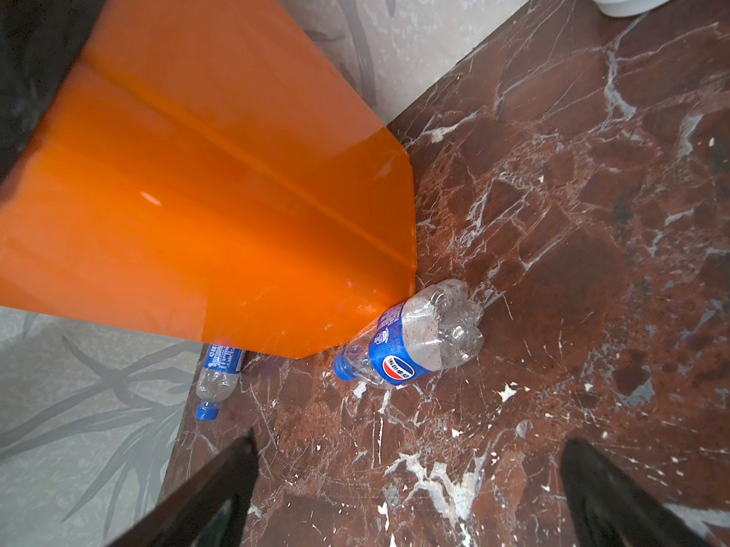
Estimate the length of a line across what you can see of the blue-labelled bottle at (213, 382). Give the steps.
Physical span ≈ 5.3 cm
Edges: (199, 378), (233, 389)
Apparent span = √((233 − 199)² + (389 − 378)²) = 36 px
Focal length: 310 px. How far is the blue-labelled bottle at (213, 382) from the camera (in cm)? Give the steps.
Distance = focal length × physical span ÷ apparent span = 310 × 5.3 ÷ 36 = 45.6 cm
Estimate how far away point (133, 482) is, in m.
0.611
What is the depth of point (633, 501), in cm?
6.6
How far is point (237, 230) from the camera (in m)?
0.190
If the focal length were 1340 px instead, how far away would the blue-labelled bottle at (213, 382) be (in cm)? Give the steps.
Distance = focal length × physical span ÷ apparent span = 1340 × 5.3 ÷ 36 = 197.3 cm
